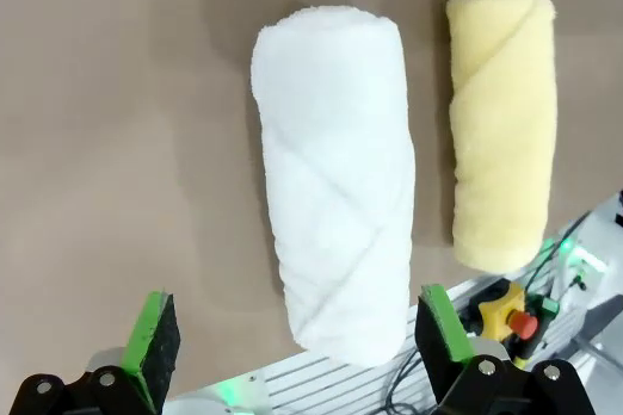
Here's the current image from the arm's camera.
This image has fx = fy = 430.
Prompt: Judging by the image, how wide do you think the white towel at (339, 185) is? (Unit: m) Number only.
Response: 0.085

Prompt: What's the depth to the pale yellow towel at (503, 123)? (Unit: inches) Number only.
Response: 10.7

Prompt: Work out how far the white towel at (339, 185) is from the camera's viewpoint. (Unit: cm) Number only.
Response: 21.6

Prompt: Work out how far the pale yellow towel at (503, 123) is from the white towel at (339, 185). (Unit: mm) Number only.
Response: 139

